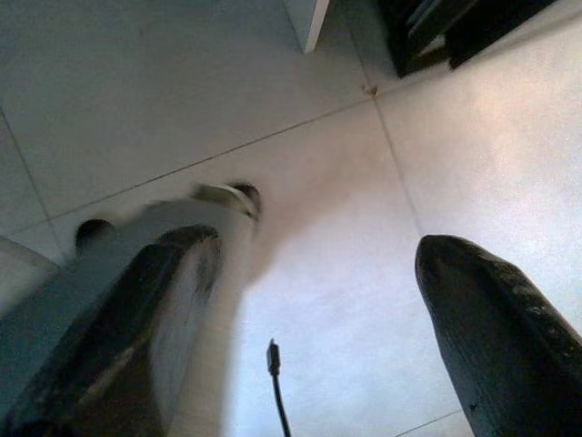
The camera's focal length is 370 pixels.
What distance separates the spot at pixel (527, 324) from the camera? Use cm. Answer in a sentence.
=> The spot at pixel (527, 324) appears at a camera distance of 6.2 centimetres.
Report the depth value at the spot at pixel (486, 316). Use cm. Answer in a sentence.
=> The camera sees the spot at pixel (486, 316) at a depth of 7.0 centimetres.
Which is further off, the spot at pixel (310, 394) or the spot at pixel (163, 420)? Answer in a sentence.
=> Given the spot at pixel (310, 394) and the spot at pixel (163, 420), the farther one from the lens is the spot at pixel (310, 394).
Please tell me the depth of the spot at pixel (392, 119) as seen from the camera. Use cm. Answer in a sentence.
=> Seen from the camera, the spot at pixel (392, 119) lies at a depth of 60.1 centimetres.
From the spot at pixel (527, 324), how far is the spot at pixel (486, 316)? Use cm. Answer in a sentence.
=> The real-world distance between the spot at pixel (527, 324) and the spot at pixel (486, 316) is approximately 0.9 centimetres.
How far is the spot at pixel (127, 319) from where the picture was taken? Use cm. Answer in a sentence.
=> The distance between the lens and the spot at pixel (127, 319) is 6.1 centimetres.
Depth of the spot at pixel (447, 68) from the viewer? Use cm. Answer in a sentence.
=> The camera is separated from the spot at pixel (447, 68) by 59.4 centimetres.
